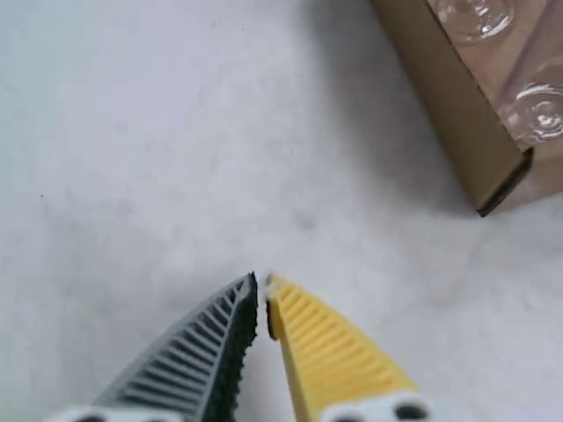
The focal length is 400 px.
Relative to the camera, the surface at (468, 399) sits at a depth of 12.8 cm.
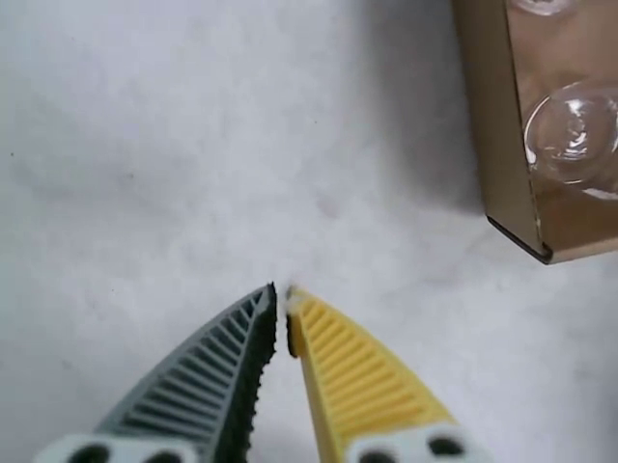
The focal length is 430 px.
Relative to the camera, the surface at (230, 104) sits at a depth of 17.2 cm.
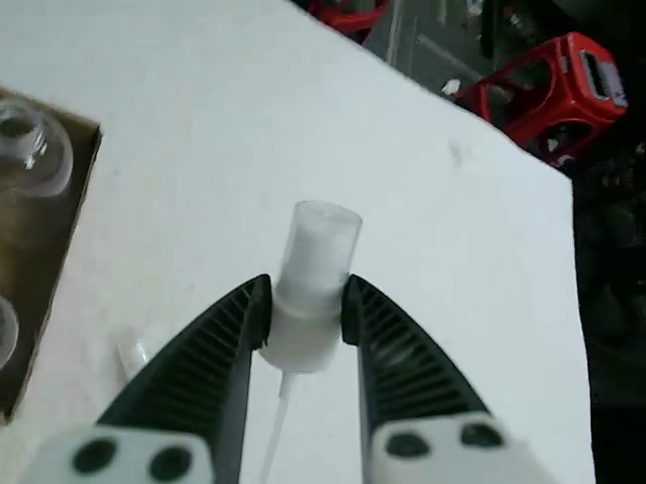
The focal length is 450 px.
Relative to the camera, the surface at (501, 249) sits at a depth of 46.1 cm.
